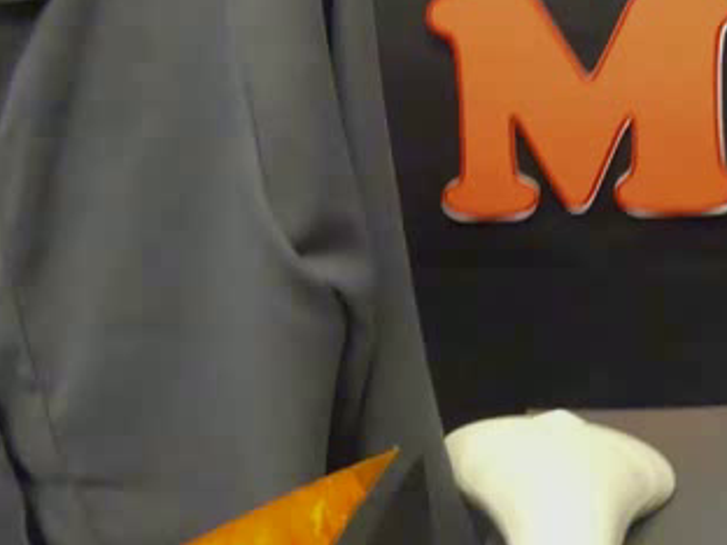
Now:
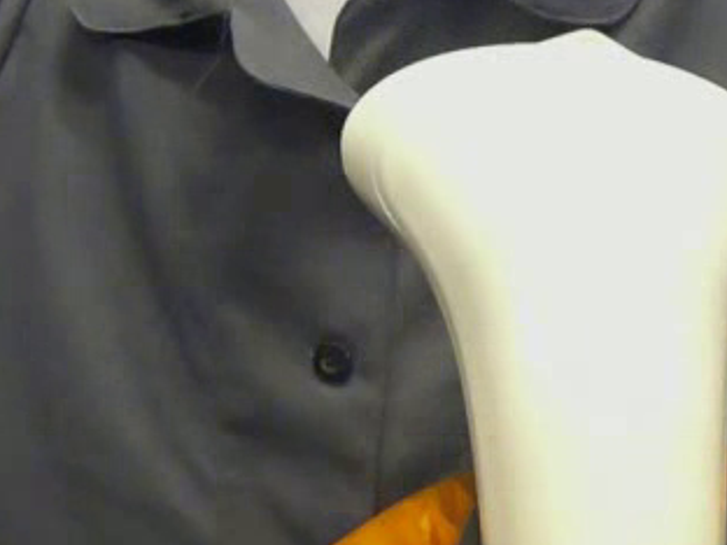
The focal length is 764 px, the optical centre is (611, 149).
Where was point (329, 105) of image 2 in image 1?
out of view
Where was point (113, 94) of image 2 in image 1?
out of view
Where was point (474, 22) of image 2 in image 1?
out of view
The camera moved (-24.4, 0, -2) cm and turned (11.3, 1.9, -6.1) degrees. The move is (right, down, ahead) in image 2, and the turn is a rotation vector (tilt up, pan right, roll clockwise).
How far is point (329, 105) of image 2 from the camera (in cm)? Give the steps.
In image 1: out of view, so can't triangulate
Depth by eye ≈ 25.9 cm
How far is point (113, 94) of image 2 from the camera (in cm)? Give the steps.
In image 1: out of view, so can't triangulate
Depth by eye ≈ 27.5 cm
